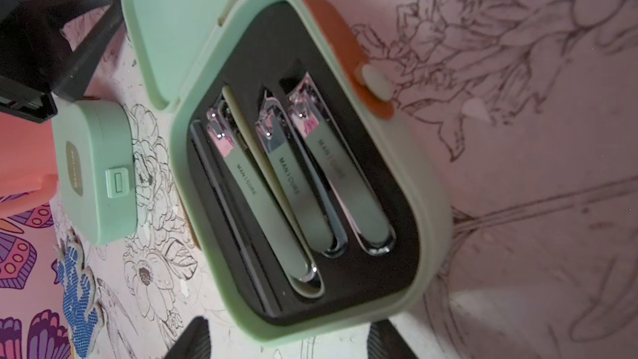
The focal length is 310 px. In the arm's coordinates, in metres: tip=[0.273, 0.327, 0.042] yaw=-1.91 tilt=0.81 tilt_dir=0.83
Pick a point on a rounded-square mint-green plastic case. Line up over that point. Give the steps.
Rounded-square mint-green plastic case: pixel (193, 3)
Going straight down, the gripper lands at: (327, 306)
Gap right in the picture ~ -0.088 m
Gap up in the picture ~ 0.110 m
Picture right, in the arm's axes = (cos(yaw), sin(yaw)) = (cos(-1.91), sin(-1.91)) = (-0.333, -0.943)
Picture up, in the arm's axes = (-sin(yaw), cos(yaw)) = (0.943, -0.333)
Move = gap right * picture right + gap up * picture up = -0.088 * (-0.333, -0.943) + 0.110 * (0.943, -0.333) = (0.133, 0.046) m
New position = tip + move = (0.273, 0.327) + (0.133, 0.046) = (0.406, 0.373) m
Length of the move = sqrt(0.133**2 + 0.046**2) = 0.141 m
Already lined up (within 0.02 m)? 0.141 >= 0.02, so no
